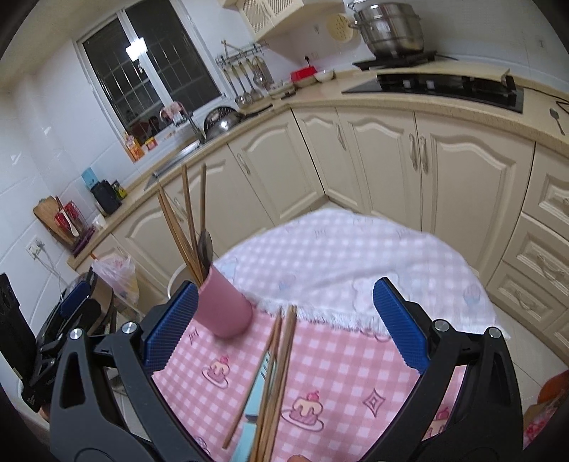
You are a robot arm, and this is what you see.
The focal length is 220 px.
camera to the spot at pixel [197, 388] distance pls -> 0.239 m.
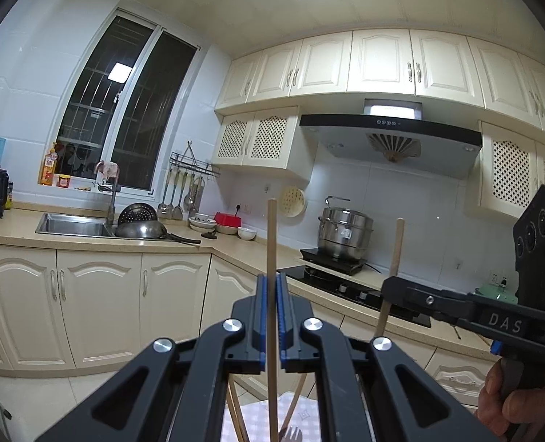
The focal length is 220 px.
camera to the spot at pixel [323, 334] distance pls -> 0.072 m.
